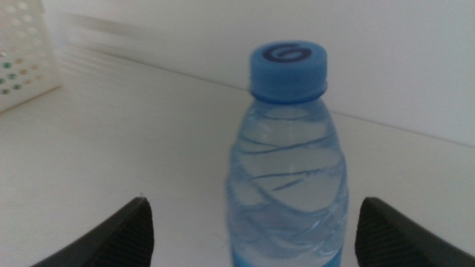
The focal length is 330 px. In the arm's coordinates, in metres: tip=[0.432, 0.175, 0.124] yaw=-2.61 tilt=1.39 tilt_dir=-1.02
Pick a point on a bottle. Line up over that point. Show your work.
Bottle: at (287, 191)
Where the gripper would land: below the picture
Gap right in the picture ≈ 0.030 m
Gap up in the picture ≈ 0.144 m
Picture right, in the arm's axes = (cos(yaw), sin(yaw)) = (cos(-2.61), sin(-2.61)) = (-0.862, -0.507)
Picture up, in the arm's axes = (-sin(yaw), cos(yaw)) = (0.507, -0.862)
Move = gap right × picture right + gap up × picture up = 0.030 × (-0.862, -0.507) + 0.144 × (0.507, -0.862) = (0.047, -0.139) m
Target = tip + move = (0.432, 0.175) + (0.047, -0.139) = (0.479, 0.036) m
Distance to move = √(0.047² + (-0.139)²) = 0.147 m
Lined up to begin with (within 0.02 m)? 0.147 ≥ 0.02, so no
